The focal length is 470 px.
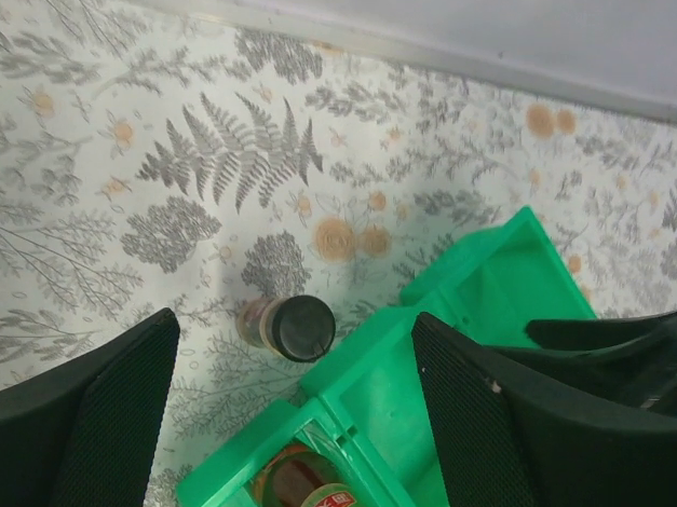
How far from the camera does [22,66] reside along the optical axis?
319 mm

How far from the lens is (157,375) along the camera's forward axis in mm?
122

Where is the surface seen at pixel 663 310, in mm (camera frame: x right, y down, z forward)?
(392, 69, 587)

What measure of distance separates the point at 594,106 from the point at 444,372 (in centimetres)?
57.4

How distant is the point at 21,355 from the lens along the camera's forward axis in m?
0.299

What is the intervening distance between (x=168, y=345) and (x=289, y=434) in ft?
0.612

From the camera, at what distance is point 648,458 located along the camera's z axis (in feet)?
0.171

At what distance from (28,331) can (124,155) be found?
144 mm

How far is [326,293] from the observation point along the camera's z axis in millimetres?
401

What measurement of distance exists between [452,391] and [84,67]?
359mm

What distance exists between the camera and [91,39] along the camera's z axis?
0.341m

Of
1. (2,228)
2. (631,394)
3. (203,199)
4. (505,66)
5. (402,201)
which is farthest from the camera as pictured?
(505,66)

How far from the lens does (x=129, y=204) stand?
0.340 meters

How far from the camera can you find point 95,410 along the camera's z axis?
85 millimetres

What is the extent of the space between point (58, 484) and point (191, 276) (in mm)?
292

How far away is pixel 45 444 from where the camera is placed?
68 millimetres

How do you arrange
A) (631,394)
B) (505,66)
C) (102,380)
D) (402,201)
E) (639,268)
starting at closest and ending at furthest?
(102,380) < (631,394) < (402,201) < (505,66) < (639,268)

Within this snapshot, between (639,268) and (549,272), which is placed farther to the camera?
(639,268)

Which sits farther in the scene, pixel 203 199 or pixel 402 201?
pixel 402 201

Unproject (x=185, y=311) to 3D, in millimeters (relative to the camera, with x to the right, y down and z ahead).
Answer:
(-118, 44, 349)

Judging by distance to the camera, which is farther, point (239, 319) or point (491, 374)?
point (239, 319)

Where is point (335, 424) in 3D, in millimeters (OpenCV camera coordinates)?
(-3, 114, 308)

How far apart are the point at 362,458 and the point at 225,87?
30.7cm
